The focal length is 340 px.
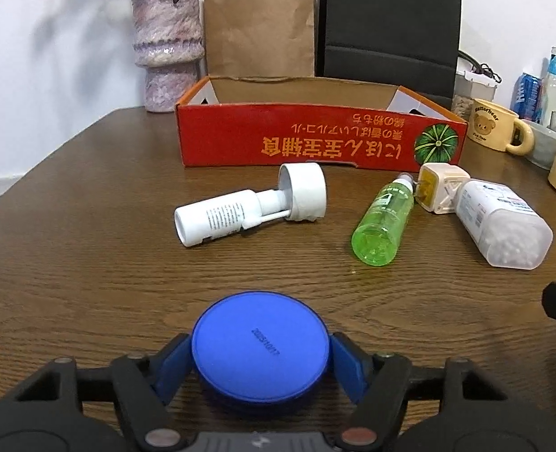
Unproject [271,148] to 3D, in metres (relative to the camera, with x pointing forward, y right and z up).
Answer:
(0.351, -0.007, 0.083)

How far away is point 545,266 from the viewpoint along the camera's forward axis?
0.773 feet

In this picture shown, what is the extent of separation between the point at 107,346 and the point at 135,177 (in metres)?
0.228

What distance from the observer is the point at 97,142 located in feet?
1.505

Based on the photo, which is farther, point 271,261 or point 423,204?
point 423,204

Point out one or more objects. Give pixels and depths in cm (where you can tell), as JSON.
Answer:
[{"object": "cream plug adapter", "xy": [441, 185], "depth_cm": 27.9}, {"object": "clear cotton-swab box", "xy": [500, 223]}, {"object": "green bottle", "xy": [385, 223], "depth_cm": 21.4}, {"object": "white spray bottle", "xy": [251, 212], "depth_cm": 24.3}, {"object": "red cardboard tray", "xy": [320, 137], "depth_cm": 34.7}, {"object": "round blue tin", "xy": [260, 353], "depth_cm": 14.4}]

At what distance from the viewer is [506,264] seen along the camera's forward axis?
22.4 centimetres

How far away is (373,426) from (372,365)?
46 mm

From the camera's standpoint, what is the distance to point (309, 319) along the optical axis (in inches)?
6.40

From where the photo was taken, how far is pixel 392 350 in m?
0.167

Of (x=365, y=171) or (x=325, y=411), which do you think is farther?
(x=365, y=171)

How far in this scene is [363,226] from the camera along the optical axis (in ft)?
0.711

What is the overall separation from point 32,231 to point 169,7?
44.0 cm

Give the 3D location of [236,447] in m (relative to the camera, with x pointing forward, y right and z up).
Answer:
(0.053, -0.008, -0.042)

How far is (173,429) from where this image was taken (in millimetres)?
58

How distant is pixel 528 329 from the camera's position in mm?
176

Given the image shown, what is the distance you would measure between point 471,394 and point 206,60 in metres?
0.704

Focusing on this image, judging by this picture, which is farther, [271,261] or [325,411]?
[271,261]
